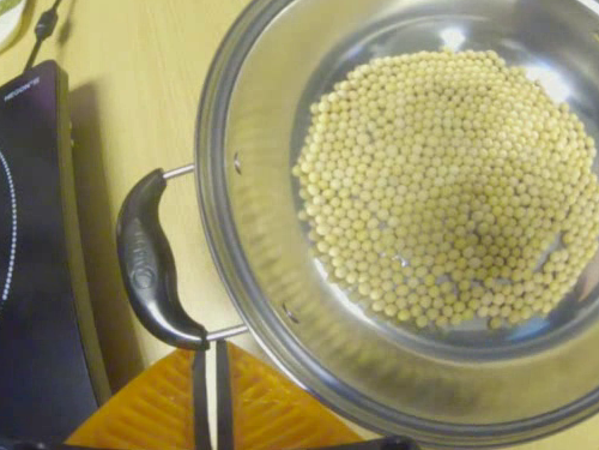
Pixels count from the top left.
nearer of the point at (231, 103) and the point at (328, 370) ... point at (328, 370)
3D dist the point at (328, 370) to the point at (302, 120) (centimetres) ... 15
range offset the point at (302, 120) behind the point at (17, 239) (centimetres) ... 5
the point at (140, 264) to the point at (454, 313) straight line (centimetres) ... 15
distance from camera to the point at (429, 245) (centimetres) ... 20
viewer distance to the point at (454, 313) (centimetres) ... 18
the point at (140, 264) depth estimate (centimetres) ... 14
